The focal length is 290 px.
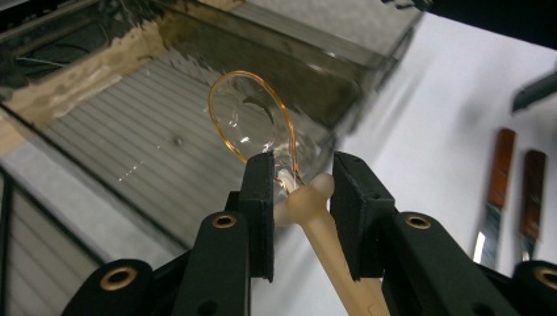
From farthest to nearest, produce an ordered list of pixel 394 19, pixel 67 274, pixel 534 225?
pixel 394 19 → pixel 534 225 → pixel 67 274

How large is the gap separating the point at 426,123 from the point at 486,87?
0.351ft

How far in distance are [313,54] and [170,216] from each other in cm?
16.7

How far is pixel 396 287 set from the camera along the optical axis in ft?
0.221

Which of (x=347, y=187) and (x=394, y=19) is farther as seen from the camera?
(x=394, y=19)

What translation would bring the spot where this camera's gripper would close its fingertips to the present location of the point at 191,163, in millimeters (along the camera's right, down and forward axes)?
(-85, -2, 134)

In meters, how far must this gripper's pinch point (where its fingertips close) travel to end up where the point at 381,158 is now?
0.171

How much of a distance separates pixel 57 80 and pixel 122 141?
0.089 metres

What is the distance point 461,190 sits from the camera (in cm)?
24.6

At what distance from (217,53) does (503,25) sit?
1.440 feet

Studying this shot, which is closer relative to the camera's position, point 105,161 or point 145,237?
point 145,237

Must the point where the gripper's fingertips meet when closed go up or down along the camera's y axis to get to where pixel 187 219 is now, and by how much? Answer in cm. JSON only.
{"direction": "down", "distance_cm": 3.9}

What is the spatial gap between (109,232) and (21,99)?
0.499 feet

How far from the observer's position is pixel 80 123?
10.56 inches

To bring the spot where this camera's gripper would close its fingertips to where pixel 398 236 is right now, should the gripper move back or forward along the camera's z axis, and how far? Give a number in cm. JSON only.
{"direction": "back", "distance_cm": 4.8}

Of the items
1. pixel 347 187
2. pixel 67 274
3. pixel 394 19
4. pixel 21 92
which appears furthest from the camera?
pixel 394 19

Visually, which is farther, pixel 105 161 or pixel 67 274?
pixel 105 161

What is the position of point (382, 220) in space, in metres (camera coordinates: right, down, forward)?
(0.027, 0.016, 0.074)

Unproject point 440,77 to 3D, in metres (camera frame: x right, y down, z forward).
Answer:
(0.191, -0.095, 0.334)

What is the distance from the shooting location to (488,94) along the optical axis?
0.321m

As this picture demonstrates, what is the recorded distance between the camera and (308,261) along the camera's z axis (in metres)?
0.205

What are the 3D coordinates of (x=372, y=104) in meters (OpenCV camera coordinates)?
(0.099, -0.056, 0.301)

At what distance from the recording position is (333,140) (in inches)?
7.96

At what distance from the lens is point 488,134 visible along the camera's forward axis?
28.5 centimetres

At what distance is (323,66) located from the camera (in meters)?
0.221

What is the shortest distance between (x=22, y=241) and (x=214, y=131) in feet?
0.535

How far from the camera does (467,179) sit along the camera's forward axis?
253mm
